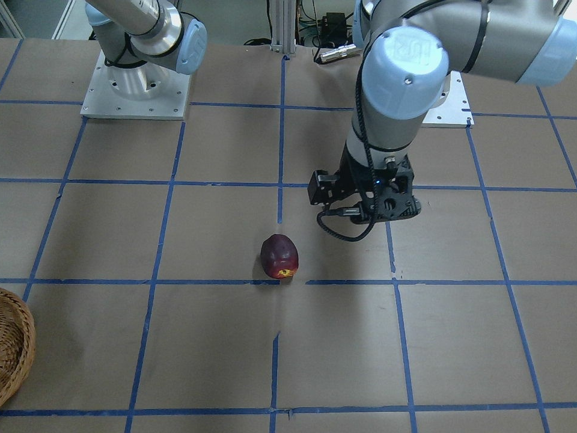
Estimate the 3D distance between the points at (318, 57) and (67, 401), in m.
0.992
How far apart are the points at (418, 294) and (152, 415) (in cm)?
54.2
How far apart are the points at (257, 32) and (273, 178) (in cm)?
159.0
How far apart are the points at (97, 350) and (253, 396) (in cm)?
30.0
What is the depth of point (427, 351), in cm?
79.9
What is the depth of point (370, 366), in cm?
77.6
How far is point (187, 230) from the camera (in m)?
0.903
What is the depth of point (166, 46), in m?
0.855
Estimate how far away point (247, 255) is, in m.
0.878
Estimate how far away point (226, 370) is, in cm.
76.5
